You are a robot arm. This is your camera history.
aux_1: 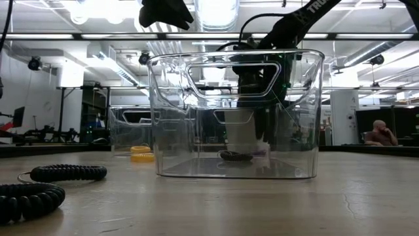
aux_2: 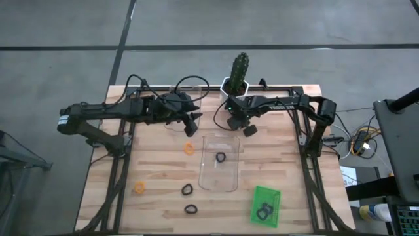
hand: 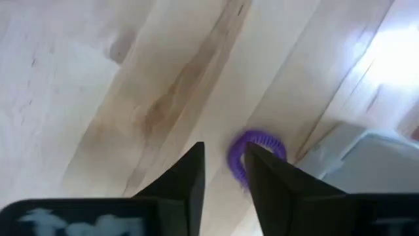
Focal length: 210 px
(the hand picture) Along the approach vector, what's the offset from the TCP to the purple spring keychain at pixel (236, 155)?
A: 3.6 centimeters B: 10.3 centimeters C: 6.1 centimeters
A: 3.6 centimeters
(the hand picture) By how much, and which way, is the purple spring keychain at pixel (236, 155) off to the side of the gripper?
right: 0.9 centimeters
